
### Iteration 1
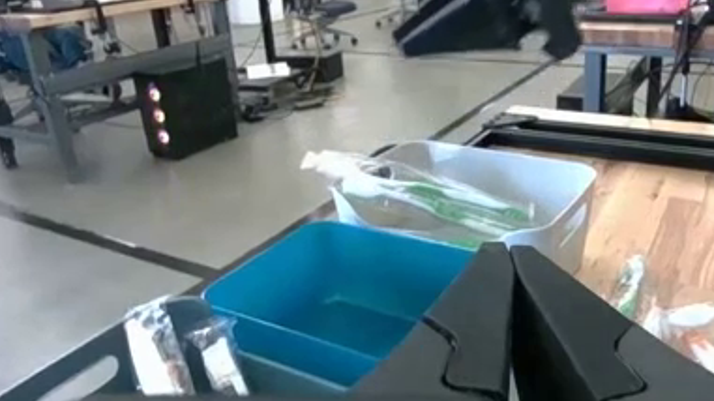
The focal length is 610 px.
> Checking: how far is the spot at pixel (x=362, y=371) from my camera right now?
32.9 centimetres
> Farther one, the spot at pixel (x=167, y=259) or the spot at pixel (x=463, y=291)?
the spot at pixel (x=167, y=259)

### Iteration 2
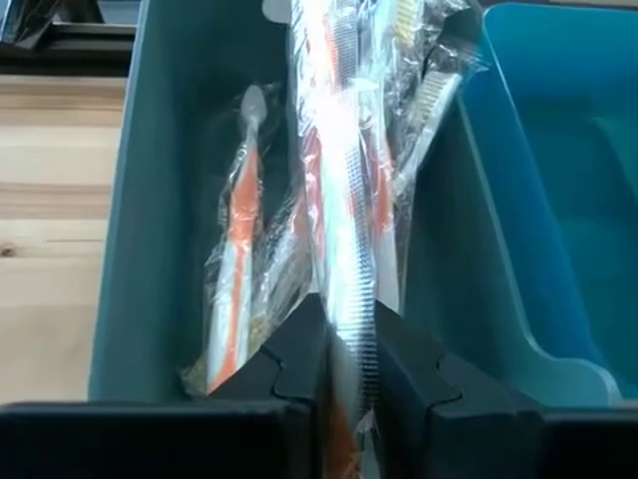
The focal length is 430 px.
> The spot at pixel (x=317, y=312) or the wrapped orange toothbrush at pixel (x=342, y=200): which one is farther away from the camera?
the wrapped orange toothbrush at pixel (x=342, y=200)
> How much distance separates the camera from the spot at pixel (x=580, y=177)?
26.3 centimetres

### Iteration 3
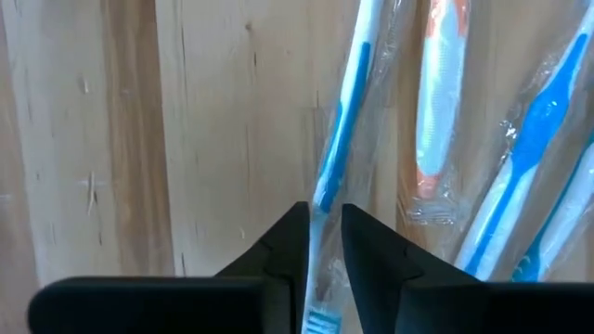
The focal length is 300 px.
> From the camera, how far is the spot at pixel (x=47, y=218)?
10.0 centimetres

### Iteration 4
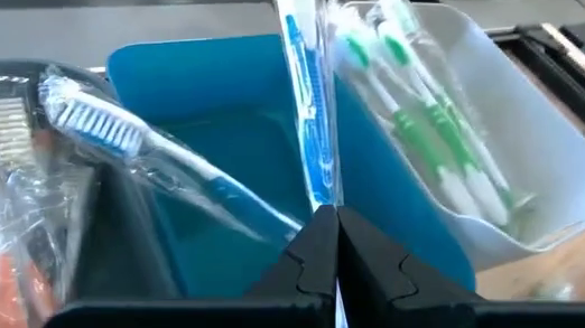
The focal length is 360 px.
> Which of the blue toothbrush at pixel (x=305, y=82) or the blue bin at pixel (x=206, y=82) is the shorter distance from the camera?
the blue toothbrush
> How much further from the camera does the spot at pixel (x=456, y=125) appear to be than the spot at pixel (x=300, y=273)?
19.4 centimetres
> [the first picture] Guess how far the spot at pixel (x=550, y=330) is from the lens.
7.3 centimetres
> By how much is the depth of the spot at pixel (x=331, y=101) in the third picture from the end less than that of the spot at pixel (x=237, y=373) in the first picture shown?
23.1 centimetres
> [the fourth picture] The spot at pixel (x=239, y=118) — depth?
26.3 centimetres
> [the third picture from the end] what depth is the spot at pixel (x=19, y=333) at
17.6 centimetres
